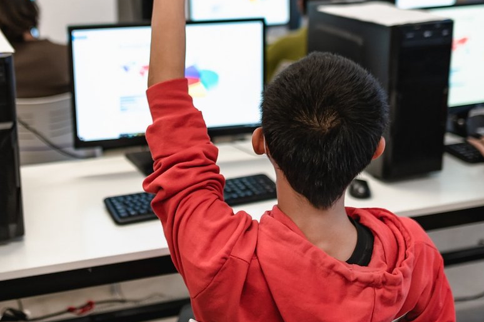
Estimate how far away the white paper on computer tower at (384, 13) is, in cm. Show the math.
Edges: (317, 7), (436, 18)
Actual span ≈ 33.4 cm
Span in pixels = √((436 − 317)² + (18 − 7)²) = 120 px
Focal length ≈ 670 px
Distance from the camera = focal length × actual span / span in pixels = 670 × 33.4 / 120 = 186.5 cm
